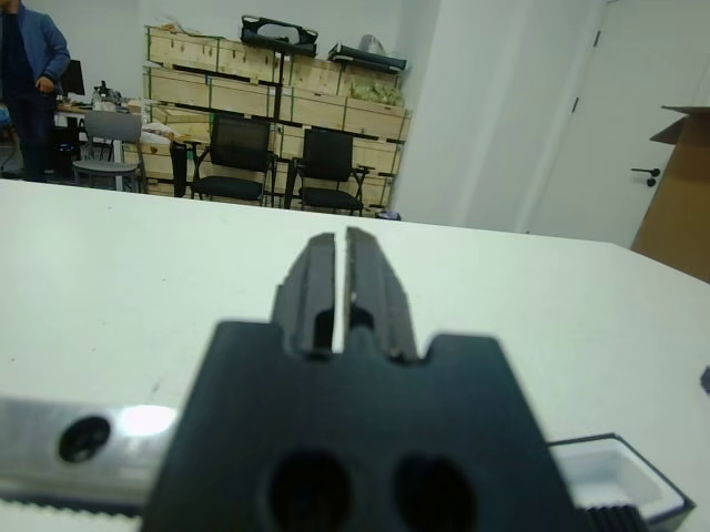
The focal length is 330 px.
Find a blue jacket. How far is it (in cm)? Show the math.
Position in the image: (46, 43)
Opposite edges: (26, 51), (65, 41)
Size in pixels = √((65 - 26)² + (51 - 41)²) = 40 px
True size ≈ 22.7 cm
Depth = focal length · true size / size in pixels = 330 · 22.7 / 40 = 187.3 cm
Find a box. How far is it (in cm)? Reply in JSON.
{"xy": [673, 233], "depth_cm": 152.1}
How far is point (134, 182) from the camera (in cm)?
226.3
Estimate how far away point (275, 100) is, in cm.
243.1
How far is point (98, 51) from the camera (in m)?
2.680
